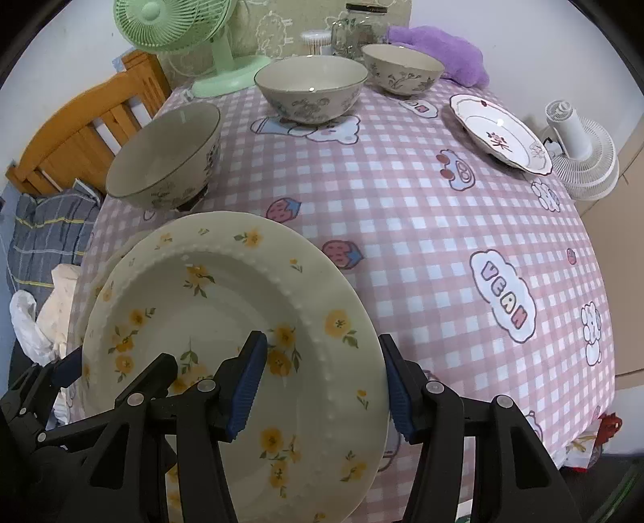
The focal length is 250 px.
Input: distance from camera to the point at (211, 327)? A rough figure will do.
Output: Roughly 13 cm.
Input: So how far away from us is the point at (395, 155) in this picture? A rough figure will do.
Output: Roughly 24 cm.
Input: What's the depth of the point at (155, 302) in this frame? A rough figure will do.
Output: Roughly 14 cm.
